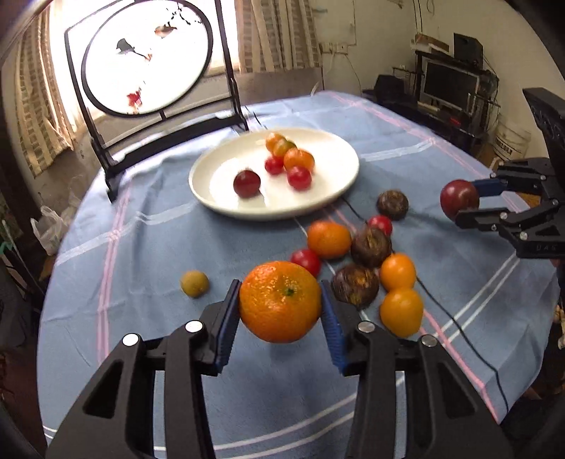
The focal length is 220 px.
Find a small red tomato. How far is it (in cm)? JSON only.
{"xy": [304, 257], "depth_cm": 19.7}
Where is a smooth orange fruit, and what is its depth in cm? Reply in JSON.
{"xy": [279, 293], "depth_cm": 9.5}
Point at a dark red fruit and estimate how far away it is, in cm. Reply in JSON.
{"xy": [246, 182], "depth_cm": 27.2}
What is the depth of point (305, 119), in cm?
52.2
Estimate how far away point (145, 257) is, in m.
0.24
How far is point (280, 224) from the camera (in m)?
0.26
